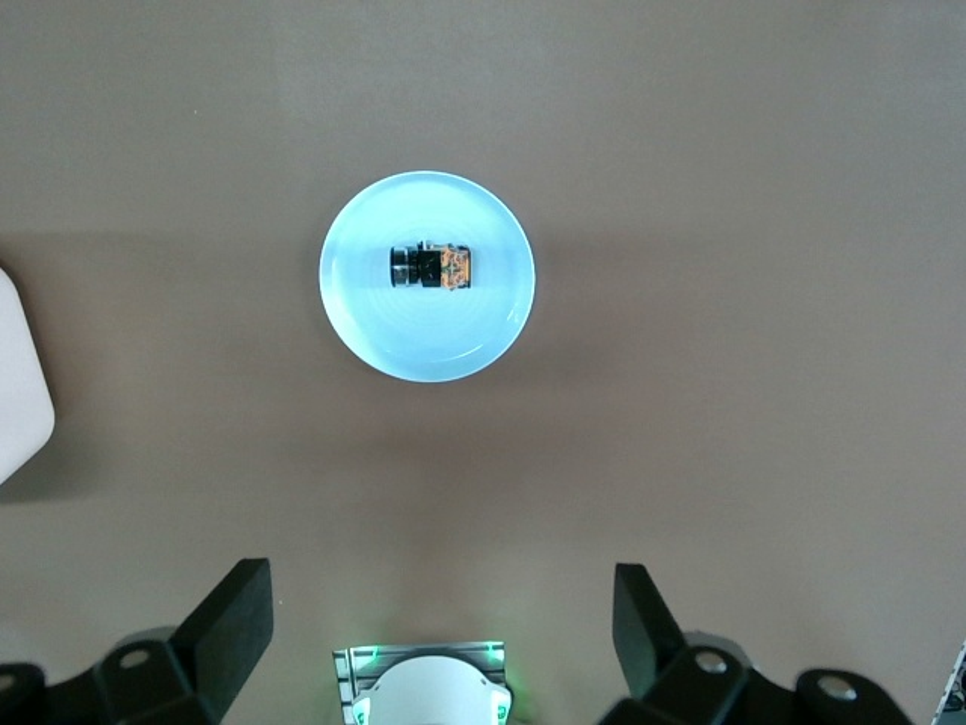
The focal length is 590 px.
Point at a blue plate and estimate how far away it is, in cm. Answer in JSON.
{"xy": [417, 333], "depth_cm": 53.5}
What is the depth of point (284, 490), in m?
0.590
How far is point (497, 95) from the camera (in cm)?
46.9
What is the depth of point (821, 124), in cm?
49.1
